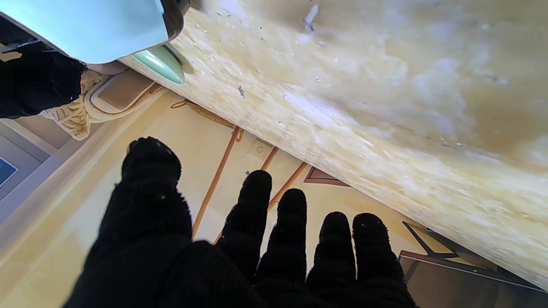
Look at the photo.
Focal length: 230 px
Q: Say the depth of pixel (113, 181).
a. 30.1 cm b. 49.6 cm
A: b
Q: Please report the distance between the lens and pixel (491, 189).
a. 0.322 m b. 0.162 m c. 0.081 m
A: b
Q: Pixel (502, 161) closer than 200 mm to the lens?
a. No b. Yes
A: b
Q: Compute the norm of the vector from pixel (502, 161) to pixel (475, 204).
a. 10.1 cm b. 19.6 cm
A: a
